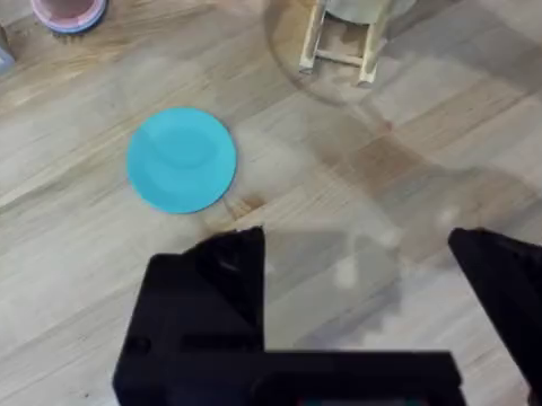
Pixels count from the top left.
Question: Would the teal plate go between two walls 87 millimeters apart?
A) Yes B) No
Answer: B)

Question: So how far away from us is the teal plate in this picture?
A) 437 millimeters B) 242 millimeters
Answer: A)

